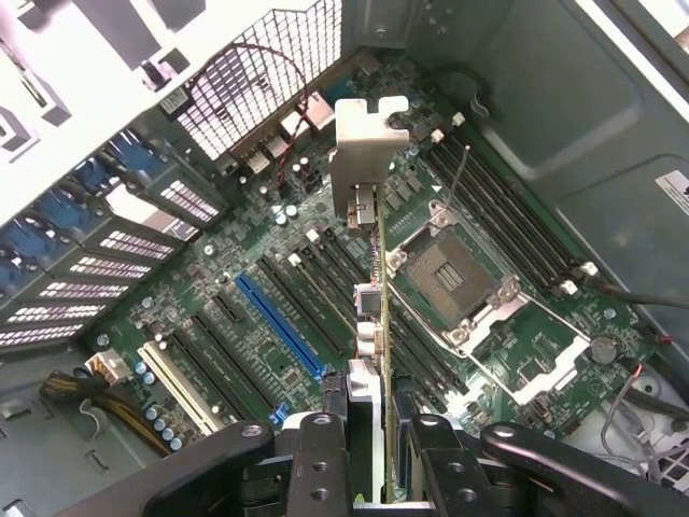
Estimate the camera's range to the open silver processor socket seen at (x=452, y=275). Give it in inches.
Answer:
12.2 in
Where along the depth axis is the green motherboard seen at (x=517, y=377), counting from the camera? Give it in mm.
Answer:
306 mm
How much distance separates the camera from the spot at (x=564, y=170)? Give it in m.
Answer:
0.274 m
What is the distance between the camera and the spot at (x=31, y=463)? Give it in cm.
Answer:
20.6 cm
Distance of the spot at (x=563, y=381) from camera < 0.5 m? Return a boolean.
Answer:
true
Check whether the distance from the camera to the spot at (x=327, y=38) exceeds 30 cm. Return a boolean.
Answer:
false
